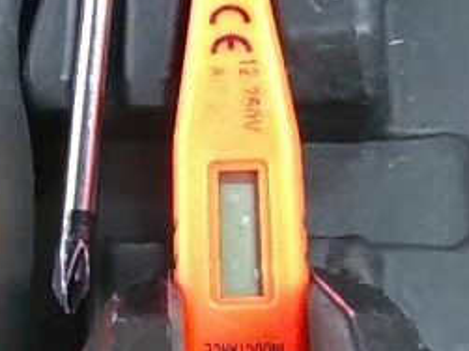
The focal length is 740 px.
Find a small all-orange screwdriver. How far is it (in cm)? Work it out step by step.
Pixel: (240, 236)
Endpoints: (175, 212), (304, 207)
Size in the image = sqrt((304 - 175)**2 + (212 - 207)**2) = 129 px
Real size ~ 1.6 cm
Distance = focal length * real size / size in the image = 740 * 1.6 / 129 = 9.2 cm
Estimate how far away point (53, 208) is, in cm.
11.4
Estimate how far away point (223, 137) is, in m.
0.095
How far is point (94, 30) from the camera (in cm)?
11.4
